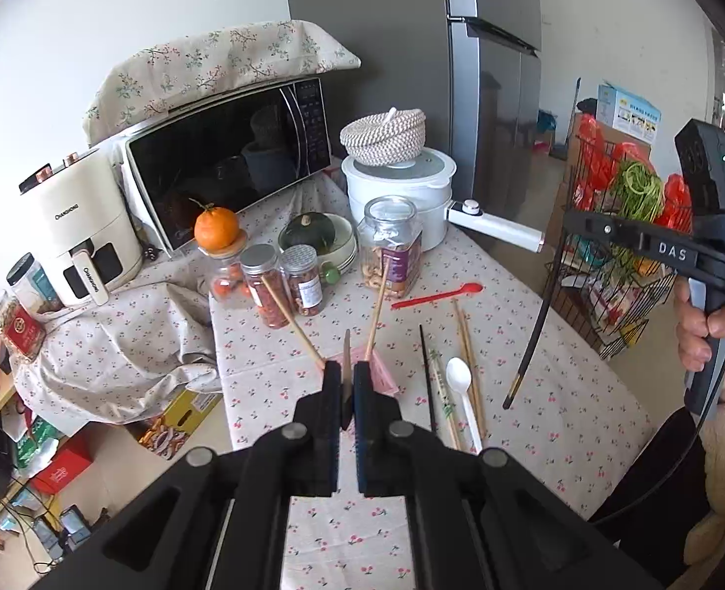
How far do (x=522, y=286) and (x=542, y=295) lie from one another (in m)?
0.311

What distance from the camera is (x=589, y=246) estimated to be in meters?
0.557

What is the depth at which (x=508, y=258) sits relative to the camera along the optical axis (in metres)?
1.093

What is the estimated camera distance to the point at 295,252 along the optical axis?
0.486 meters

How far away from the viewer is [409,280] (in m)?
0.548

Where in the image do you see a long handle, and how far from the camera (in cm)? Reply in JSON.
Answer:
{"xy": [493, 226], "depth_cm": 54.5}

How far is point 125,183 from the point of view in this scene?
17.46 inches

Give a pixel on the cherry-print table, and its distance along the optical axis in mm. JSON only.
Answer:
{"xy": [557, 429], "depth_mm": 346}

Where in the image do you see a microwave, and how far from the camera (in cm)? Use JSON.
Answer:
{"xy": [231, 151], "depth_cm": 51.5}

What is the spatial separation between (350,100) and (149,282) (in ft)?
2.368

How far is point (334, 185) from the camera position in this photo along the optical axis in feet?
2.667

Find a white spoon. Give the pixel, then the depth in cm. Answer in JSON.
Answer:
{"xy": [461, 384], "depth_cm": 41.9}

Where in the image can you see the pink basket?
(384,377)

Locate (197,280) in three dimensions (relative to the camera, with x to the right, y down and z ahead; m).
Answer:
(-0.370, -0.032, 0.611)

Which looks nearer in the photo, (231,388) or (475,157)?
(231,388)

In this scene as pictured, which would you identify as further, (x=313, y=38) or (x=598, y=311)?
(x=598, y=311)

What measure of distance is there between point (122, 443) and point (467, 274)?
1046 mm

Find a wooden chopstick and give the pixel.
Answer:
(346,352)

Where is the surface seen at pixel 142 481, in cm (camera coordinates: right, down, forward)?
(-59.1, 51.3, 54.7)

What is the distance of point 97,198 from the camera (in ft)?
1.268

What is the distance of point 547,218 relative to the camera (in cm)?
130.1

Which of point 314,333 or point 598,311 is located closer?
point 314,333

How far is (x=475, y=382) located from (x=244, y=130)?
2.031 feet
